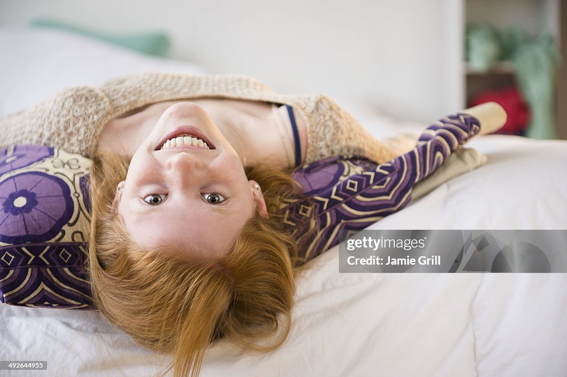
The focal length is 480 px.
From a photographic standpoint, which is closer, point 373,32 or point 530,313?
point 530,313

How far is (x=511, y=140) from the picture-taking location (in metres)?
1.34

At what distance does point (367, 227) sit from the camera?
3.11ft

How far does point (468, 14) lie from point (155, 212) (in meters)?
2.45

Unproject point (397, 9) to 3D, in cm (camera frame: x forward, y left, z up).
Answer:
(254, -61, 95)

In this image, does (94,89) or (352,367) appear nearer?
(352,367)

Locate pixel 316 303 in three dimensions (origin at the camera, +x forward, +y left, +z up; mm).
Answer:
(826, -57, -198)

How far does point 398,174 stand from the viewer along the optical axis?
0.96 meters

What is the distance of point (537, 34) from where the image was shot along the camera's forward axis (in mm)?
2670

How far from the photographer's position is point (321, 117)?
1.06 meters

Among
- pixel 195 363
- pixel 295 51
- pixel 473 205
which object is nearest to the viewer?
pixel 195 363

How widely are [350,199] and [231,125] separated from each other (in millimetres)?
335

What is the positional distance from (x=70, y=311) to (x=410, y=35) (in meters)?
2.29

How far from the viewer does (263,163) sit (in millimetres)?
1043

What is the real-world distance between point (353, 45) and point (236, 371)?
2.13 m

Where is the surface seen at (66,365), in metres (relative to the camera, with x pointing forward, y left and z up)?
(0.73, 0.33, -0.27)

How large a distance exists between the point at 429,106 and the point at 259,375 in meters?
2.24

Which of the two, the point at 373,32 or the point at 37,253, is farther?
the point at 373,32

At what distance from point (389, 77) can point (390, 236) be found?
6.16ft

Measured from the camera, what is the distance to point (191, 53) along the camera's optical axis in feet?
7.97

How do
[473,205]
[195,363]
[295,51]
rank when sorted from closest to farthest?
[195,363] → [473,205] → [295,51]

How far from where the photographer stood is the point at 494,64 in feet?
8.15

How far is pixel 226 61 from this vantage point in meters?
2.46
